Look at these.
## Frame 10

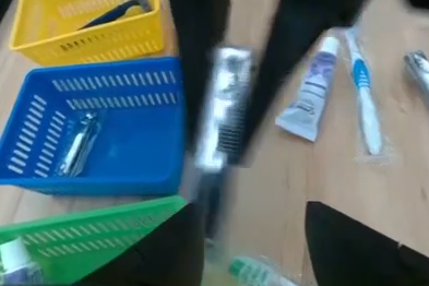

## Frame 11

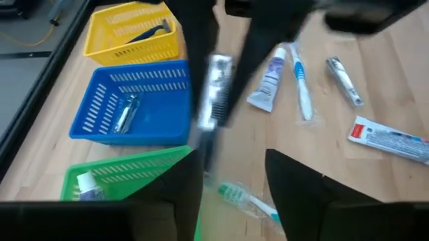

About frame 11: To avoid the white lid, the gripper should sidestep right.
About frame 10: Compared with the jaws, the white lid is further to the left in the image.
